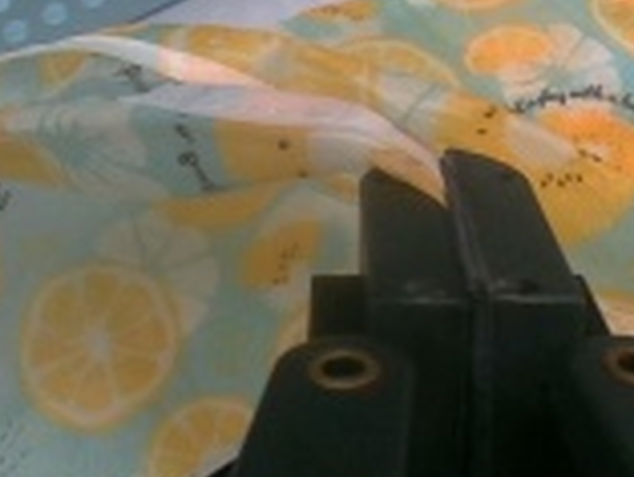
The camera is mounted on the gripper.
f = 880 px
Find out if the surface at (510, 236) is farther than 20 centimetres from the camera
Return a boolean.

false

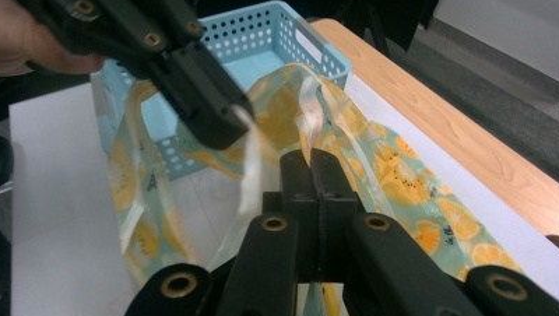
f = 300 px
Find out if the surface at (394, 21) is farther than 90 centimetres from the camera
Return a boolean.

true

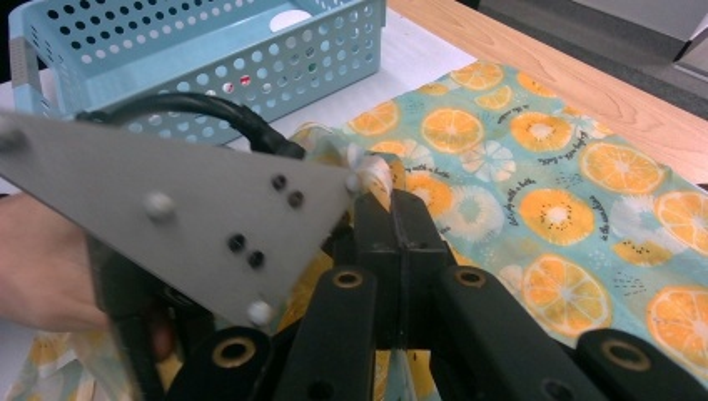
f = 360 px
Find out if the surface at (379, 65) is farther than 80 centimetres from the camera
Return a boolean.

false

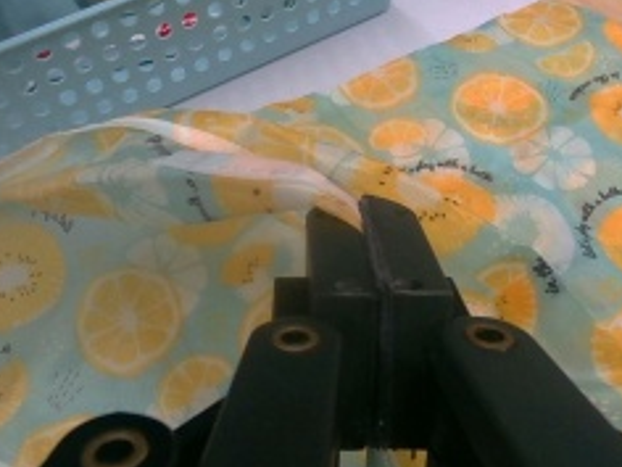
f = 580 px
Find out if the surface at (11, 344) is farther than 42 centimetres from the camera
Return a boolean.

false

